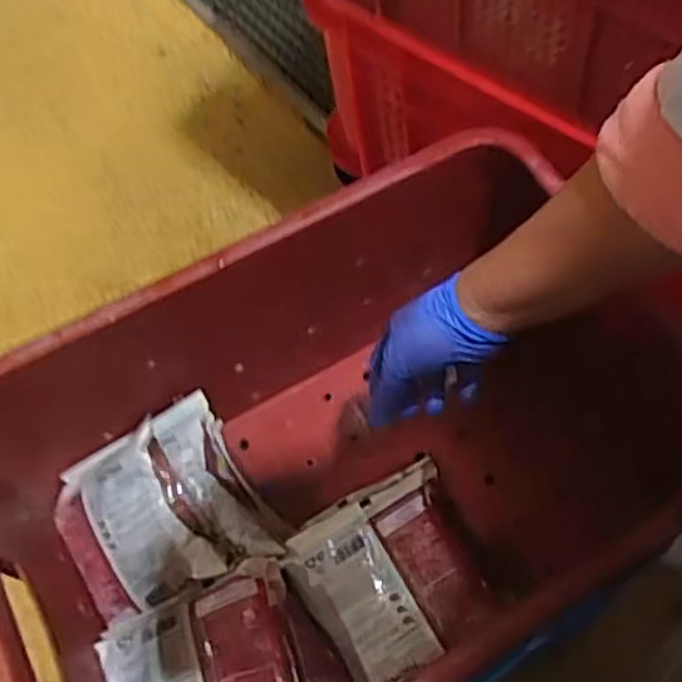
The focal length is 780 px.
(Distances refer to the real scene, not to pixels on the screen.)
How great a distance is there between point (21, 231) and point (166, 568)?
0.78 meters

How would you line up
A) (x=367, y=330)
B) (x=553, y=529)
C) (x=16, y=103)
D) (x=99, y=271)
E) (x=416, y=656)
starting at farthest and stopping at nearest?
(x=16, y=103), (x=99, y=271), (x=367, y=330), (x=553, y=529), (x=416, y=656)

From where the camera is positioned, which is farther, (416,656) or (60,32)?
(60,32)

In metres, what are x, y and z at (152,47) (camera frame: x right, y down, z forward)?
(-0.316, -0.505, 1.403)

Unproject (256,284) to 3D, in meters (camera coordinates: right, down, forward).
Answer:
(-0.067, -0.047, 0.671)

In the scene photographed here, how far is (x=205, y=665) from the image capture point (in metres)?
0.59

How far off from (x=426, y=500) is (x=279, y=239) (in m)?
0.25

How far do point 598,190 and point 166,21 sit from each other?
121.5 centimetres

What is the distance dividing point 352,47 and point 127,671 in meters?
0.58

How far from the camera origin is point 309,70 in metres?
1.44

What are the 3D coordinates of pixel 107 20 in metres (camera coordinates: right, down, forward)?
(-0.395, -0.554, 1.423)

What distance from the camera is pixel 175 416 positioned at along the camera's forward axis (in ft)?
2.35

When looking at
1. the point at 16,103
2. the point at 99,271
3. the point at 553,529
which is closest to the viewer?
the point at 553,529

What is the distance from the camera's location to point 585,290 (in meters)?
0.44

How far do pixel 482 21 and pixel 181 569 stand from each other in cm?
50.3

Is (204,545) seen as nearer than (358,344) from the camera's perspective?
Yes

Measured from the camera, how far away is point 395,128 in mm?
821

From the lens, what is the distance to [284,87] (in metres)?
1.34

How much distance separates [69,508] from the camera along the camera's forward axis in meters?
0.71

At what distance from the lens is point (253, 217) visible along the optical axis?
1.27m

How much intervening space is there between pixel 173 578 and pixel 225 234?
0.71 metres

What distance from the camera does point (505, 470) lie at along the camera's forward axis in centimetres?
76.2

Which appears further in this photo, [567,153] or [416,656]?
[567,153]
